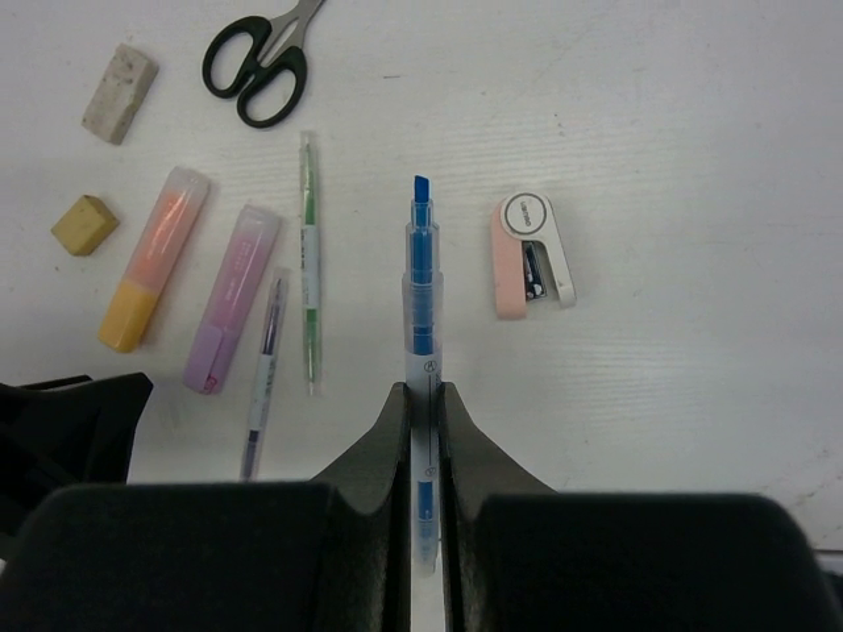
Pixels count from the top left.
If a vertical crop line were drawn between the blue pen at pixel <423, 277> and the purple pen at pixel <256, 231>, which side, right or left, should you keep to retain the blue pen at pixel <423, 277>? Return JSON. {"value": "right"}
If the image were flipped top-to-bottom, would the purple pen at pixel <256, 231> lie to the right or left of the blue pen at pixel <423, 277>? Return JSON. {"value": "left"}
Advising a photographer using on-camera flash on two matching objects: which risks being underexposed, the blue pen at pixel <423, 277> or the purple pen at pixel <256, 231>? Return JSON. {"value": "the purple pen"}
